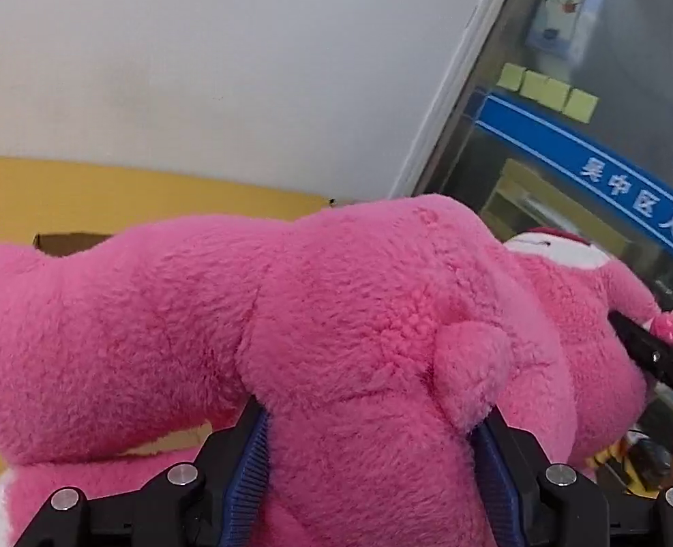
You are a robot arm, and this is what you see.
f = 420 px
Would you say the big pink plush bear seen at 308,331 sits under 4 cm away from the camera?

no

